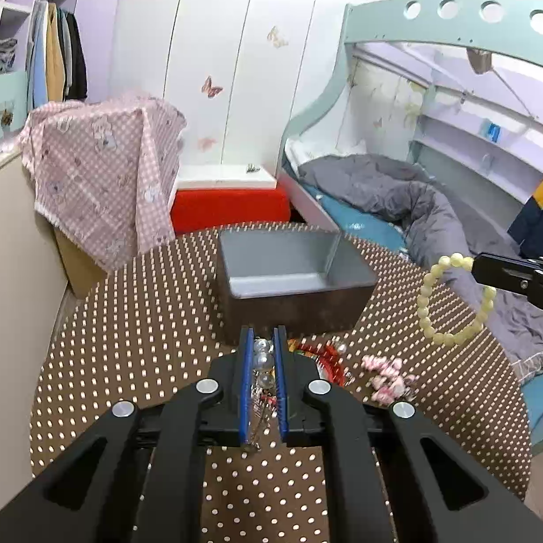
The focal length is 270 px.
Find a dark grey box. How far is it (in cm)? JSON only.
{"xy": [304, 299], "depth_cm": 22.9}
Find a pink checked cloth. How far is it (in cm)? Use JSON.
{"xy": [103, 164], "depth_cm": 77.1}
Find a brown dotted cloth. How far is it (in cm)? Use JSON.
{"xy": [142, 337], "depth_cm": 23.5}
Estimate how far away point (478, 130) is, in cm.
121.5
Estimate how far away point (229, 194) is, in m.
1.416
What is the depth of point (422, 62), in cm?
107.1
